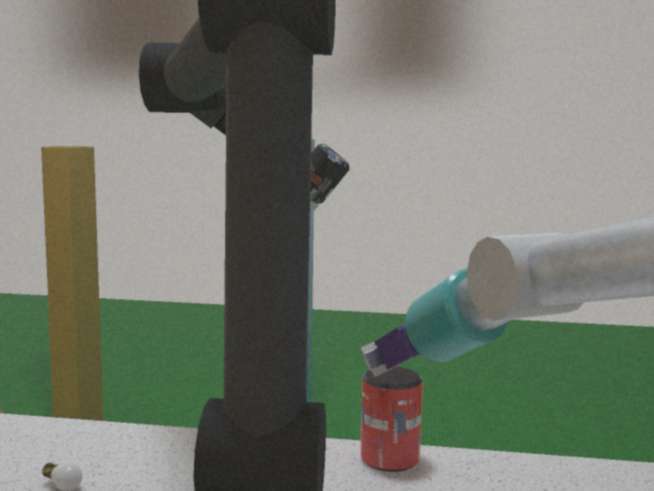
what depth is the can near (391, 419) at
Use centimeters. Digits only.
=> 83.3
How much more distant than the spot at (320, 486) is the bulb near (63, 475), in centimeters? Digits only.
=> 11.4
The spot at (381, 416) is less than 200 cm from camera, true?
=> yes
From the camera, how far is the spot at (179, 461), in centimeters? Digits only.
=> 86.9
